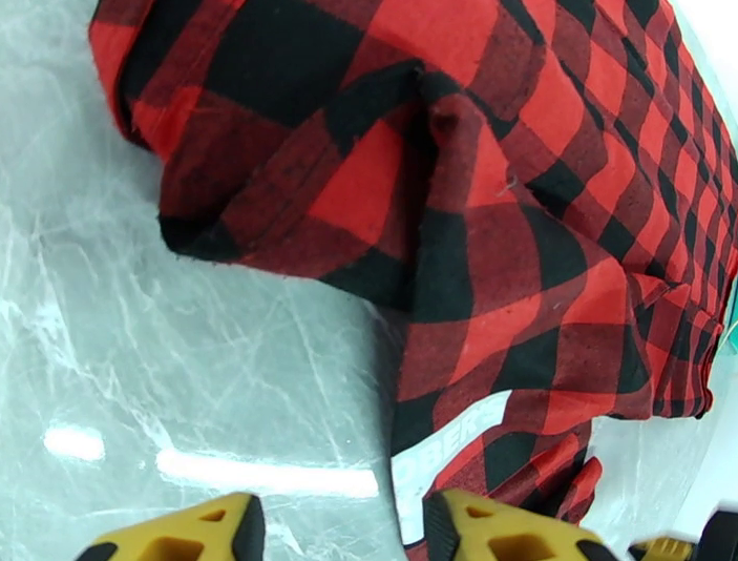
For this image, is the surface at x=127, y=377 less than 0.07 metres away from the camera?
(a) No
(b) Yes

a

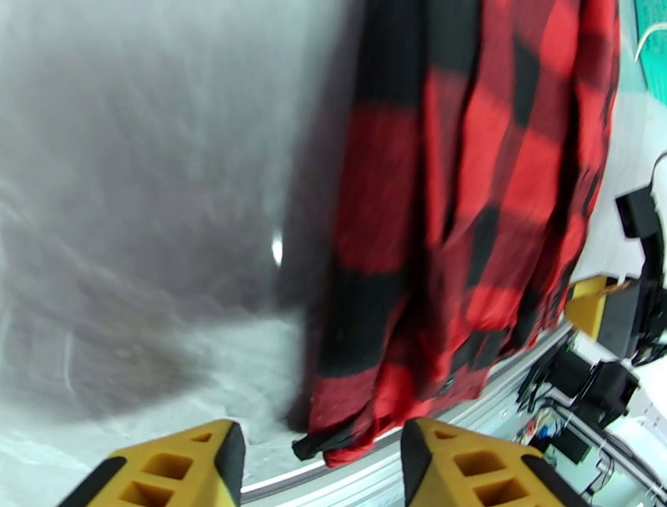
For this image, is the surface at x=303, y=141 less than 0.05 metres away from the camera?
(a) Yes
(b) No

b

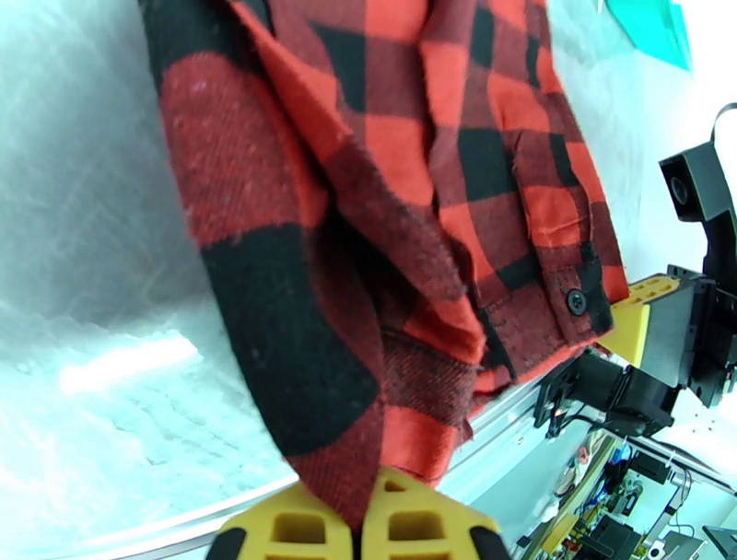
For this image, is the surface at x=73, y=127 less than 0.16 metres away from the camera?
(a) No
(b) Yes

b

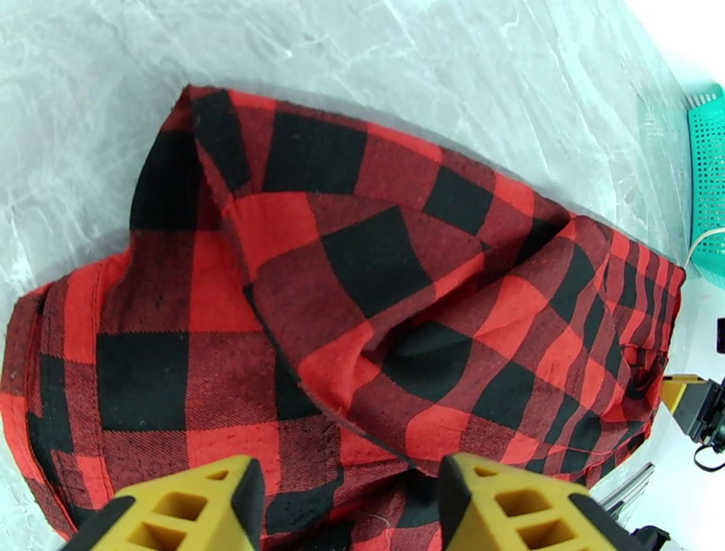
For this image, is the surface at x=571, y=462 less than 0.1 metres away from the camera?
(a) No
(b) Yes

a

